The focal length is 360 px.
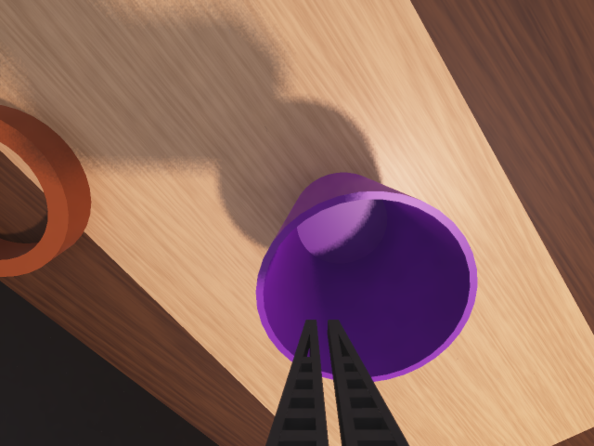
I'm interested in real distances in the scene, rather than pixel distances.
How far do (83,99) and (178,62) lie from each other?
0.060 meters

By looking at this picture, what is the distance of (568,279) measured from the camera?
0.247m

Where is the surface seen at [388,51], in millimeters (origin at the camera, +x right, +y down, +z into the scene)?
(50, -93, 195)

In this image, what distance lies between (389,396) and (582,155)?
8.39 inches

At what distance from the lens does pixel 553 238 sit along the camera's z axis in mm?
236

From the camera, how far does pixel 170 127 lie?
209mm

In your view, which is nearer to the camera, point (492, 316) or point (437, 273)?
point (437, 273)

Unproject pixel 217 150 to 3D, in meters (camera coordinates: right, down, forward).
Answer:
(-0.047, -0.043, 0.214)

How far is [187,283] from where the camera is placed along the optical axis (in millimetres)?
247

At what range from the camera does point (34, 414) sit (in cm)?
48.7

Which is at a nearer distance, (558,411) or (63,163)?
(63,163)

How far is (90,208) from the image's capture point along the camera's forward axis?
0.227 meters

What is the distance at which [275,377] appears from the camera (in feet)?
0.905

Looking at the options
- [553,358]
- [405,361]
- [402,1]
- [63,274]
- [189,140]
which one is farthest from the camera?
[553,358]

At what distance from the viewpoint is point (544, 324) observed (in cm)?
25.8

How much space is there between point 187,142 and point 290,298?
0.361 ft

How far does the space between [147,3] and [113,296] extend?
7.30 inches
